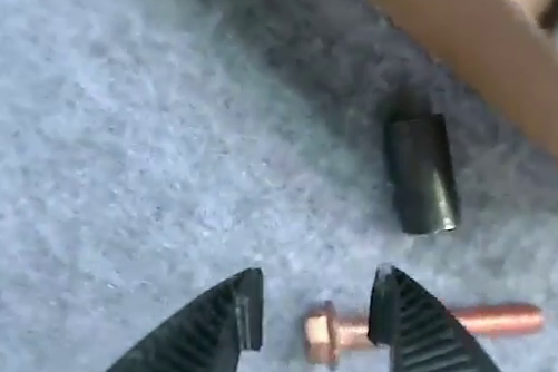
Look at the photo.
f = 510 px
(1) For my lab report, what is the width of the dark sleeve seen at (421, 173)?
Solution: 1.9 centimetres
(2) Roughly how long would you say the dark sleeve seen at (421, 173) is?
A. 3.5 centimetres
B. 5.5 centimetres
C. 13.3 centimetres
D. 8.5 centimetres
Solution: A.
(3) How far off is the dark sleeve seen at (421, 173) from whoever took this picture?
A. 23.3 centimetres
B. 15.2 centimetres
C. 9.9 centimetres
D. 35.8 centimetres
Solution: B.
